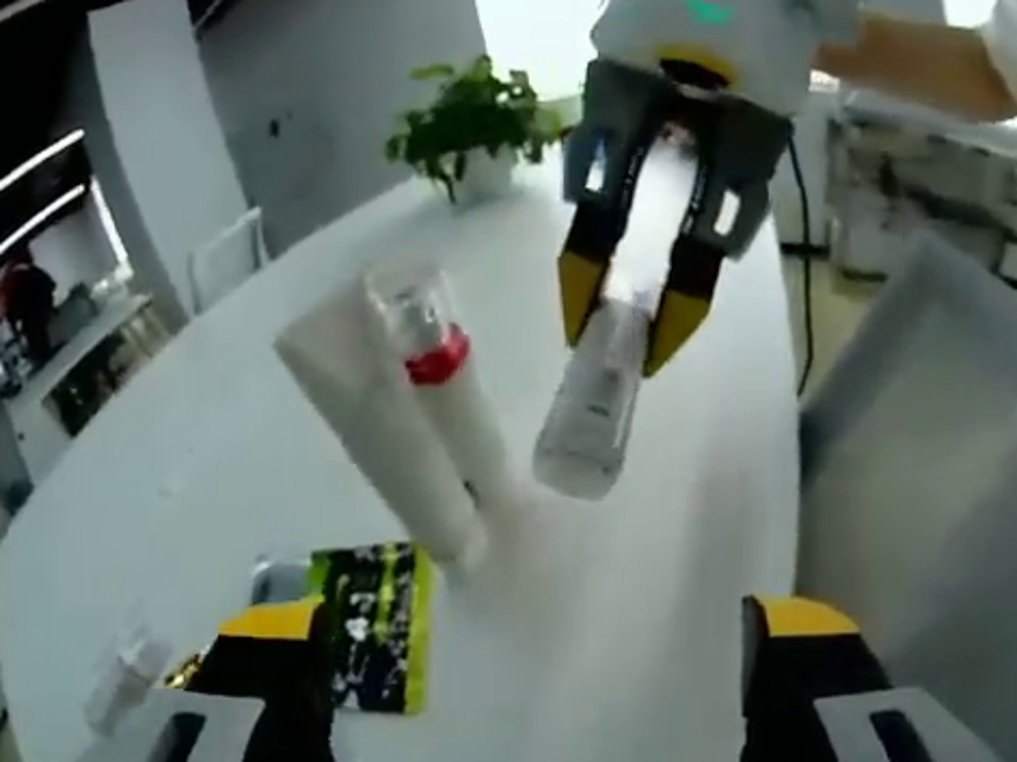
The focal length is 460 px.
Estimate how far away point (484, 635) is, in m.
0.234
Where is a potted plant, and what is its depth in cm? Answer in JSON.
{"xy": [482, 124], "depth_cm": 83.4}
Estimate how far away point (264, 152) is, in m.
2.619
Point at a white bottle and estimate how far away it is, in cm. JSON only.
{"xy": [579, 450], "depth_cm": 14.5}
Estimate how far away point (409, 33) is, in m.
1.936
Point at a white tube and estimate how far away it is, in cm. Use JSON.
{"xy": [335, 350], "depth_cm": 16.7}
